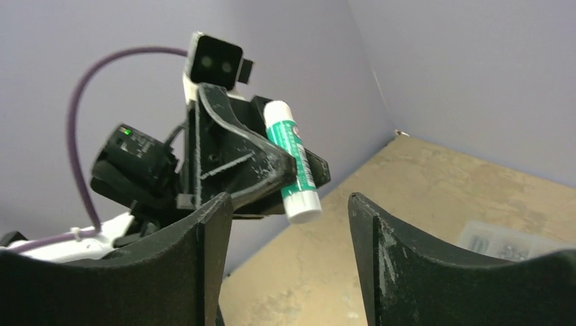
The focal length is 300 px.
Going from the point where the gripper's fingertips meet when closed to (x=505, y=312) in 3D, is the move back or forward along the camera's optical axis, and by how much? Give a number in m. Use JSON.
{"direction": "back", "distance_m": 0.093}

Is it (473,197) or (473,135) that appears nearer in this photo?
(473,197)

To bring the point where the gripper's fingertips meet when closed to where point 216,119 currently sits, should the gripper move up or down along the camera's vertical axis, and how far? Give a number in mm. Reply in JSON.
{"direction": "up", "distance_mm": 58}

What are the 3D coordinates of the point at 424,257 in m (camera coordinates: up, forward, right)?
(-0.025, 0.081, 0.036)

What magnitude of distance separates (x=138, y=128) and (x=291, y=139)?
583mm

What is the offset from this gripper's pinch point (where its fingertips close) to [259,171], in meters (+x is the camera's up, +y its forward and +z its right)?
(0.024, 0.018, -0.017)

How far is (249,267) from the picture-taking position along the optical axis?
0.793 m

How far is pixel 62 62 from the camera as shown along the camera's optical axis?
54.8cm

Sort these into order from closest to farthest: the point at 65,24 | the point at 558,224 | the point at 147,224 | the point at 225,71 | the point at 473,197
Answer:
the point at 225,71, the point at 147,224, the point at 558,224, the point at 65,24, the point at 473,197

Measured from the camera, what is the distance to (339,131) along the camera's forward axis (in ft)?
2.816

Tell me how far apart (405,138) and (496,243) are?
0.430 m

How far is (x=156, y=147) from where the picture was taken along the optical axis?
272mm

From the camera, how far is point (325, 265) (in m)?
0.678

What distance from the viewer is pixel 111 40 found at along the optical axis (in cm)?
56.9

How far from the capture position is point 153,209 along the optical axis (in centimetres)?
28.9

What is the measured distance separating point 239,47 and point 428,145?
0.687 meters

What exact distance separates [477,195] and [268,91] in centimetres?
52.6

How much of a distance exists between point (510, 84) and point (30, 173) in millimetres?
929

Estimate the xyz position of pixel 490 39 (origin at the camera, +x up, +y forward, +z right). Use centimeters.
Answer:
(21.7, 49.7, 33.6)

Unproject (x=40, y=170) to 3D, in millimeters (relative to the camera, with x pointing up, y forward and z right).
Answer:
(-6, 590, -513)

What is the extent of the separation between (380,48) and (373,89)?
13.4 centimetres

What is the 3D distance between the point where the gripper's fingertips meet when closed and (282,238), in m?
0.688

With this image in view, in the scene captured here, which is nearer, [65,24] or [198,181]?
[198,181]

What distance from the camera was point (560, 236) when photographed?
0.484 meters

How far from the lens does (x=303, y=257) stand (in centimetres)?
72.6

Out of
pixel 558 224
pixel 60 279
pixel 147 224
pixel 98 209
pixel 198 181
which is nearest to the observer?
pixel 60 279
